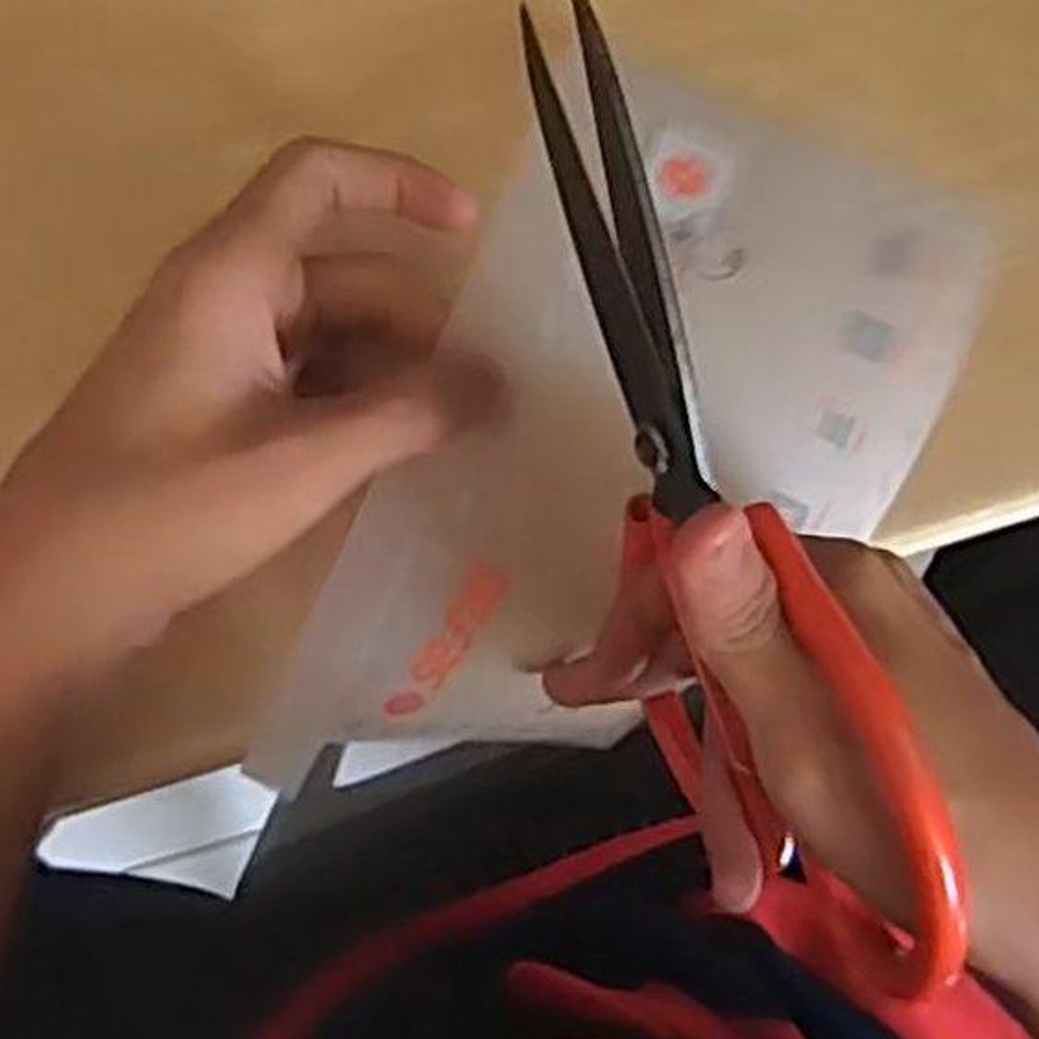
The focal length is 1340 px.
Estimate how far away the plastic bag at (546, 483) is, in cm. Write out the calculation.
Opposite edges: (646, 72), (343, 749)
Actual size: about 19.3 cm
Size in the image = sqrt((646 - 343)^2 + (749 - 72)^2) = 742 px
Distance from the camera = focal length * actual size / size in the image = 1340 * 19.3 / 742 = 34.9 cm
